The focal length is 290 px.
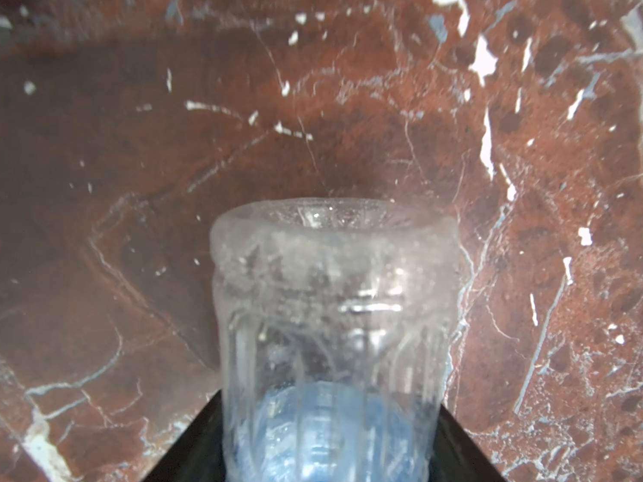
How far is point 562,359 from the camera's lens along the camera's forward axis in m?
0.135

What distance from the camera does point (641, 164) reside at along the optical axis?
118mm

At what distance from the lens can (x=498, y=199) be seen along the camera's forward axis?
0.115 metres

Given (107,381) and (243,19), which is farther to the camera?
(107,381)

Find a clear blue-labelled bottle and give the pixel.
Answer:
[331,306]

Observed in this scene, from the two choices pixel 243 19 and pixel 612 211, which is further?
pixel 612 211

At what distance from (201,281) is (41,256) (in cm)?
5.5

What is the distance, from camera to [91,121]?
9.5 cm

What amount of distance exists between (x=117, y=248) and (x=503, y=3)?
0.158 metres

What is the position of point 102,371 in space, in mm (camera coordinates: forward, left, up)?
(114, 86, -48)

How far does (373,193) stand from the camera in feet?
0.359

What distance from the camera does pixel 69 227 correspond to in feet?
0.333

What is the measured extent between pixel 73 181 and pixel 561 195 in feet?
0.598

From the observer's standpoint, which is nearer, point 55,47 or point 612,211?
point 55,47

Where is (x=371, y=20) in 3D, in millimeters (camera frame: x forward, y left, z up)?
(97, -17, 69)

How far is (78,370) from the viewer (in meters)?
0.113

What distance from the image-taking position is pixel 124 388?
0.116 meters

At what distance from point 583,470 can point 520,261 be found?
0.402 feet
